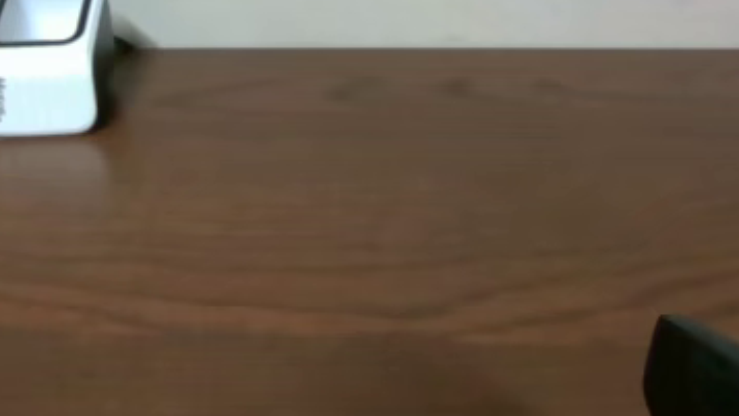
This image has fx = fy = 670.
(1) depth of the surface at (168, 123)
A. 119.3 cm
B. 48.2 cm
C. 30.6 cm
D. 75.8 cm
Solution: B
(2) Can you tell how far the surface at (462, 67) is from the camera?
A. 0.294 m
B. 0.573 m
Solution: B
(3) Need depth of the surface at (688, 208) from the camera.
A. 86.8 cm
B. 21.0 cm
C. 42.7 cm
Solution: C
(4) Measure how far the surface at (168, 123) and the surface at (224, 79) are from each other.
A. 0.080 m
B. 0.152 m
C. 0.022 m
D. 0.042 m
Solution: A
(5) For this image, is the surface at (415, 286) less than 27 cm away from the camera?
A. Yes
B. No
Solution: B
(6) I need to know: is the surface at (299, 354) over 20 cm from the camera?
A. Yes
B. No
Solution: A
